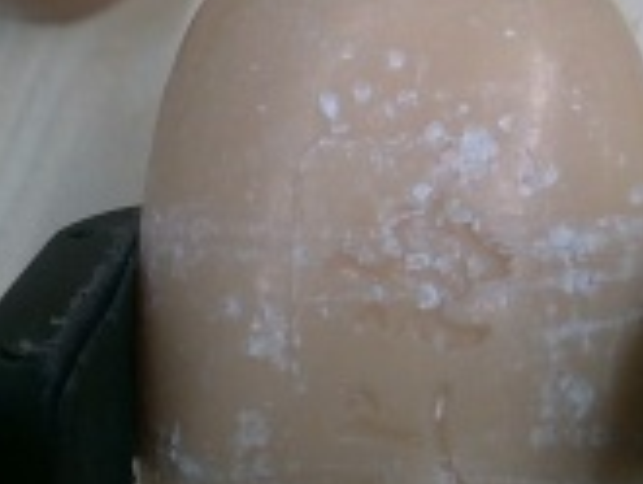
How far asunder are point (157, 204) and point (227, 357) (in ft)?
0.057

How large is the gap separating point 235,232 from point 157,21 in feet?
0.276

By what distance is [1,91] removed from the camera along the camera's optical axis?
0.150 meters

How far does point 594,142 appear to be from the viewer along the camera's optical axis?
79 mm

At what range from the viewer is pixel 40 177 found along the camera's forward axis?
0.494 feet

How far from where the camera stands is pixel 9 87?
0.150 m

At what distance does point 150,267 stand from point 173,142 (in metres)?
0.013

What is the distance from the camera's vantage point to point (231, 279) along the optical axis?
7.8 cm

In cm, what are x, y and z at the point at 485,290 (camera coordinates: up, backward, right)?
(-0.4, -7.6, 1.5)

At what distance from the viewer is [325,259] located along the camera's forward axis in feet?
0.250

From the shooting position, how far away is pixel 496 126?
0.251 feet

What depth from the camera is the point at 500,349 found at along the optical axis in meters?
0.076

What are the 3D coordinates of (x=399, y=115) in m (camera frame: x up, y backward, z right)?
(0.012, -0.077, 0.007)

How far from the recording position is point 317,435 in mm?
77

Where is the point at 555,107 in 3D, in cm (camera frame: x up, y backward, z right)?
(1.2, -7.8, 2.2)

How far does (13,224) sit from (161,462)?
0.081m

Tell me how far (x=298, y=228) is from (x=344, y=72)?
0.59 inches
